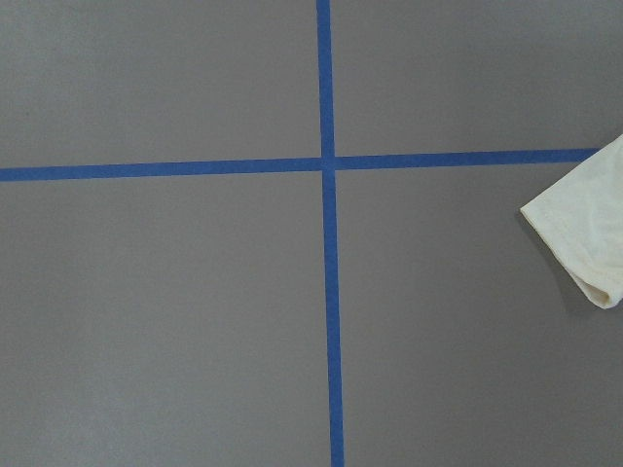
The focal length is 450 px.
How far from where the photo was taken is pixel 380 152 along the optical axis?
0.340 m

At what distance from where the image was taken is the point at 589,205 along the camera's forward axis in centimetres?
33.4

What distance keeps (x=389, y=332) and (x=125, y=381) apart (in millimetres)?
206

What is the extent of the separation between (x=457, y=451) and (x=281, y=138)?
0.273 m

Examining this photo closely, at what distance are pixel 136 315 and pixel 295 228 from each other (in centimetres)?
13.9

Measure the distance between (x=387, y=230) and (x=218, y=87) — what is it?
0.548 ft

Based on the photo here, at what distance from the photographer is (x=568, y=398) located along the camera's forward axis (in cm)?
34.2

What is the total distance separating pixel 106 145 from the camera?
34.4 cm

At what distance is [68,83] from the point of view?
343mm

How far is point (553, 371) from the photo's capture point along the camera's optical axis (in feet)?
1.121

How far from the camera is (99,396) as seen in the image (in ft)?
1.142

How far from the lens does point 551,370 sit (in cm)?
34.2

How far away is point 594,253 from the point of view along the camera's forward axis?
0.333m

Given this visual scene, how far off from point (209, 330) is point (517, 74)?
0.301 m

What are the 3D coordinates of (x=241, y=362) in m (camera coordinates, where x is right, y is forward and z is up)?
(-0.053, 0.346, -0.096)

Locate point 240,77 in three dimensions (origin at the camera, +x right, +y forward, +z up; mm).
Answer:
(-53, 340, 120)

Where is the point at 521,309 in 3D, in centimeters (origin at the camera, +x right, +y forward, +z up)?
(15.8, 34.1, -5.6)

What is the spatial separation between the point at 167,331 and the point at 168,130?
0.152 m
